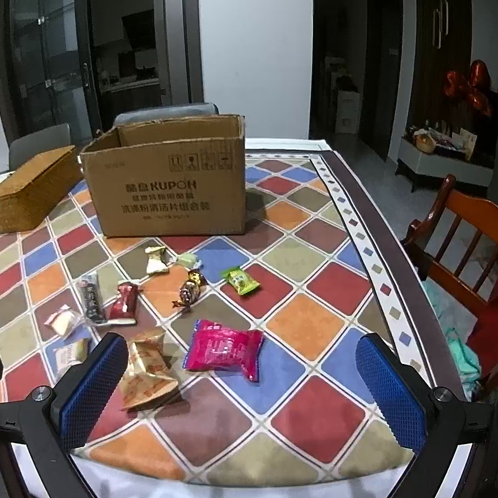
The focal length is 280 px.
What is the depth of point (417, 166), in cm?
190.0
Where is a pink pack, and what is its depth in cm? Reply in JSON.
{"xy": [225, 349], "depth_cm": 24.2}
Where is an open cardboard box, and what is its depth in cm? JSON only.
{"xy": [171, 194], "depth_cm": 36.8}
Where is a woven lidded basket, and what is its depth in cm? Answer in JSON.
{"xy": [31, 190], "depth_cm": 44.1}
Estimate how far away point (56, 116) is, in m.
1.459
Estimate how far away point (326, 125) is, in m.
3.348
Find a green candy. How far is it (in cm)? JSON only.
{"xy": [240, 280], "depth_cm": 33.0}
